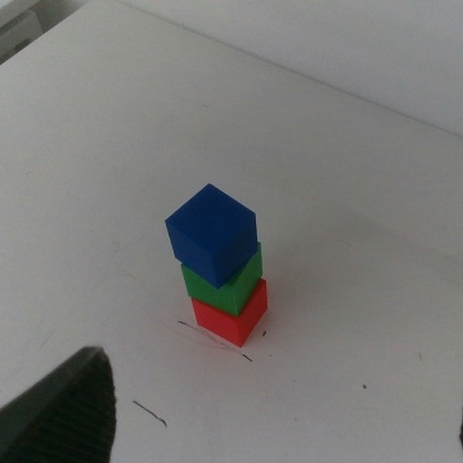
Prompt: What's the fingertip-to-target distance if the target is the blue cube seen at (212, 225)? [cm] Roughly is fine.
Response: ~32cm

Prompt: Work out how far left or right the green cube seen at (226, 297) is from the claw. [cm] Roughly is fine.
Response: 3cm to the left

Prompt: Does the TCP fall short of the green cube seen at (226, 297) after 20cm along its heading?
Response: yes

